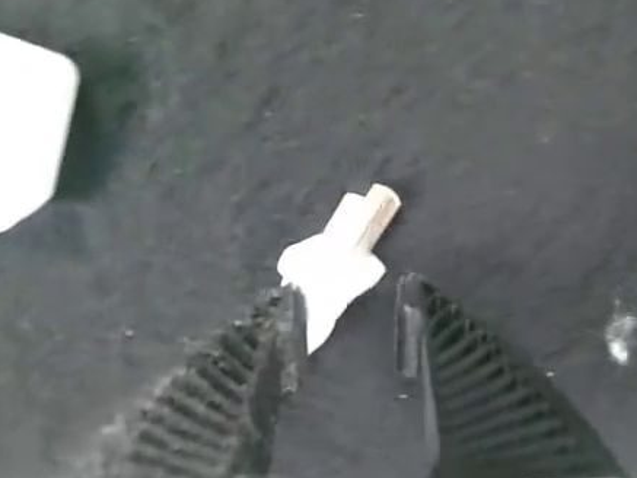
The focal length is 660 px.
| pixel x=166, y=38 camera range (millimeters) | 122 |
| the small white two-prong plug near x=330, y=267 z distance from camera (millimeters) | 129 |
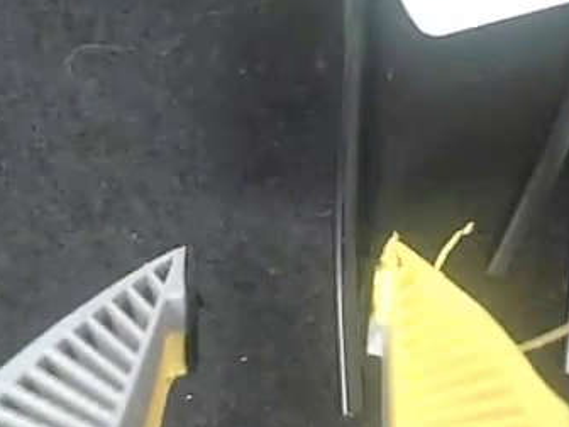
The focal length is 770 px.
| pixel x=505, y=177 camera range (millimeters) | 138 |
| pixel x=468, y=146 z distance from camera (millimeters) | 135 |
